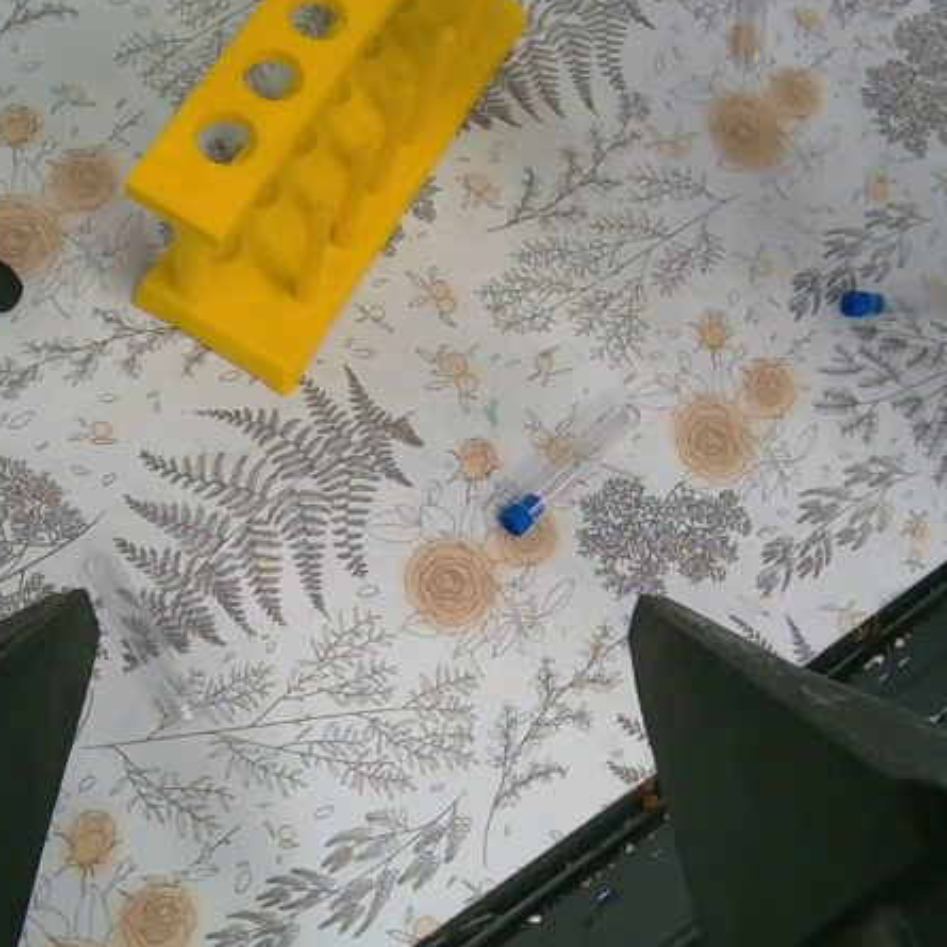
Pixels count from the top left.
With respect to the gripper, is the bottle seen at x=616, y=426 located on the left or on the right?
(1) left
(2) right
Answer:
2
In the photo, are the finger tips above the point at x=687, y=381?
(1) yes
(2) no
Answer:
2
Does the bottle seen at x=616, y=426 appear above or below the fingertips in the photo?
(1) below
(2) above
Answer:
2
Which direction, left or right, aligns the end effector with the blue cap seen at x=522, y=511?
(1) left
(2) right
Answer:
2
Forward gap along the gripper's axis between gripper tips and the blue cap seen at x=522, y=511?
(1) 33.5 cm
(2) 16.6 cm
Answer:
2
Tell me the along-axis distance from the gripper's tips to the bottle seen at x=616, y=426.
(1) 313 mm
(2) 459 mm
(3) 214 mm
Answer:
3
